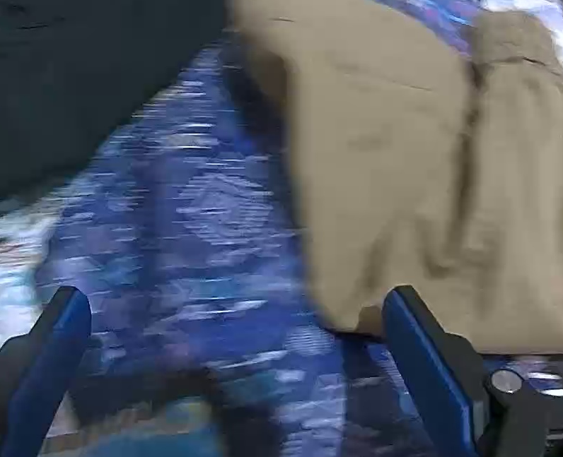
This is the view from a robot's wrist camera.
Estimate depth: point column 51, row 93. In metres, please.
It's about 0.241 metres away.
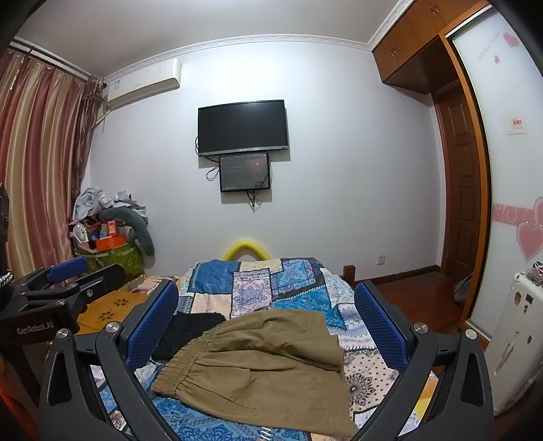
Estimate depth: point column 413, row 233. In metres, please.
It's about 1.764 metres away.
